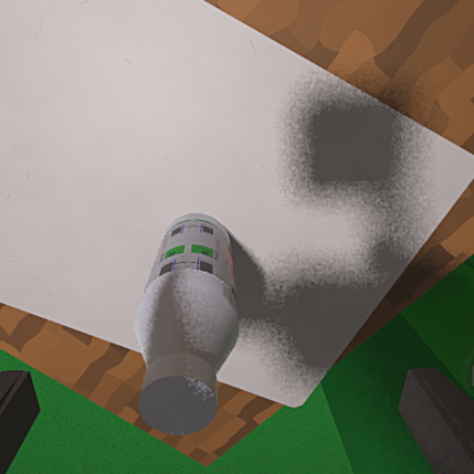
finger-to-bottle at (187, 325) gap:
8cm.
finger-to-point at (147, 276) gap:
22cm.
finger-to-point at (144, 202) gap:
21cm.
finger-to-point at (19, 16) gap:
26cm.
